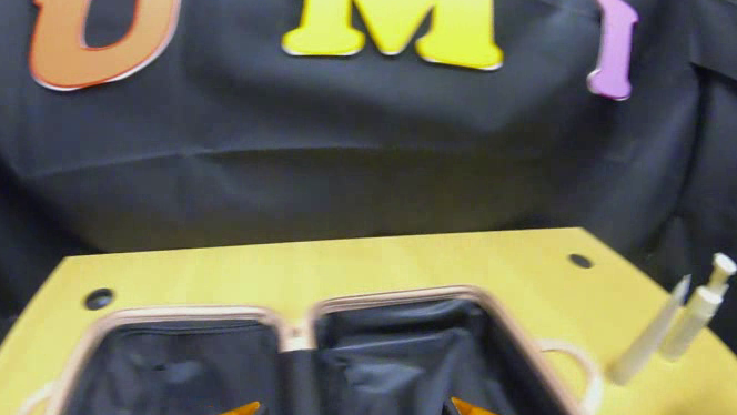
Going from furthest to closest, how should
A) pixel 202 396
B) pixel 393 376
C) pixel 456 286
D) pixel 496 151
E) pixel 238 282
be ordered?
1. pixel 496 151
2. pixel 238 282
3. pixel 456 286
4. pixel 393 376
5. pixel 202 396

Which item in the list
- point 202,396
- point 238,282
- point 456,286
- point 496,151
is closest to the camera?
point 202,396

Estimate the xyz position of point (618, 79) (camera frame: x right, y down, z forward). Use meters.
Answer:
(0.504, -0.325, 0.544)

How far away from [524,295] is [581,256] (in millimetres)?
222

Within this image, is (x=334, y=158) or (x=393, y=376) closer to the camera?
(x=393, y=376)

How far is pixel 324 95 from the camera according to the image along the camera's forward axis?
0.47 meters

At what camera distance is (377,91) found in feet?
1.60

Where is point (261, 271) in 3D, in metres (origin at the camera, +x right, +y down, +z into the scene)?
(-0.154, 0.101, 0.479)

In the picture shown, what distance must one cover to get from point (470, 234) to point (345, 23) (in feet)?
1.48

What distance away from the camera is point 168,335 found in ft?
0.90

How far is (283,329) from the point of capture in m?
0.29

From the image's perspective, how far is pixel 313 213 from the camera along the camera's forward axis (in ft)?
1.79

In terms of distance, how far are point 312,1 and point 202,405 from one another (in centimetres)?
55.5

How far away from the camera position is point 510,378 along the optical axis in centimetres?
27.4

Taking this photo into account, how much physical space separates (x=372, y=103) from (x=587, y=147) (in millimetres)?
435

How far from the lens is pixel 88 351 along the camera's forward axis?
8.93 inches

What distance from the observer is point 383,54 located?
1.538ft

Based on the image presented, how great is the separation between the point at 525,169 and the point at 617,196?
11.40 inches

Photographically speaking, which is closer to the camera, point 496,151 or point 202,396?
point 202,396

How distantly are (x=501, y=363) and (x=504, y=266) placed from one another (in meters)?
0.25

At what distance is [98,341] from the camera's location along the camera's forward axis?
24.7 centimetres

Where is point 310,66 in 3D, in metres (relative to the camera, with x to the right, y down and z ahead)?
(-0.079, -0.228, 0.455)

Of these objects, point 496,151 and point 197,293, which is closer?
point 197,293
